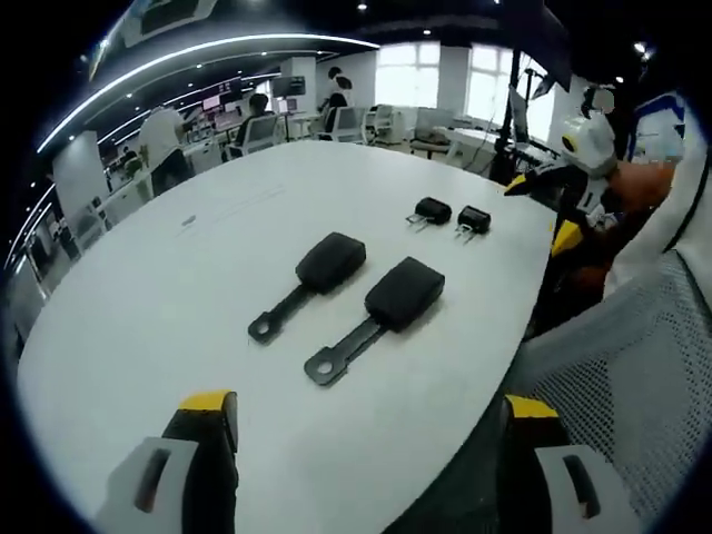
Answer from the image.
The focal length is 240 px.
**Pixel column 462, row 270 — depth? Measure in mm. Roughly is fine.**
289 millimetres

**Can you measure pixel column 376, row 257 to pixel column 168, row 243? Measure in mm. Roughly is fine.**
402 millimetres

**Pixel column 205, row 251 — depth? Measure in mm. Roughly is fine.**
311 millimetres

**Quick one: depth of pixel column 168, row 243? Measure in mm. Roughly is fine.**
339 millimetres

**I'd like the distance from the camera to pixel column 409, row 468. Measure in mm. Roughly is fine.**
132 millimetres

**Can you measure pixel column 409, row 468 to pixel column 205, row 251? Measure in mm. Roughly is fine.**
384 millimetres

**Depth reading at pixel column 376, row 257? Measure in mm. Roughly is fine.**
304 millimetres

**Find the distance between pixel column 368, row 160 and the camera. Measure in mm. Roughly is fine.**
644 millimetres

